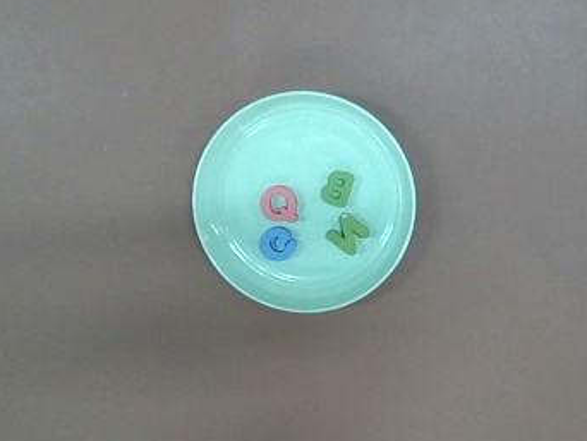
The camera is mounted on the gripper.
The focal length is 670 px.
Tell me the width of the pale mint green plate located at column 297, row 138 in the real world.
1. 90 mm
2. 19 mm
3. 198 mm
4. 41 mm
3
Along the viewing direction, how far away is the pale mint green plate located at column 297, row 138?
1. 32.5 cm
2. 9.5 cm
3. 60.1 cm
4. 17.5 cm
3
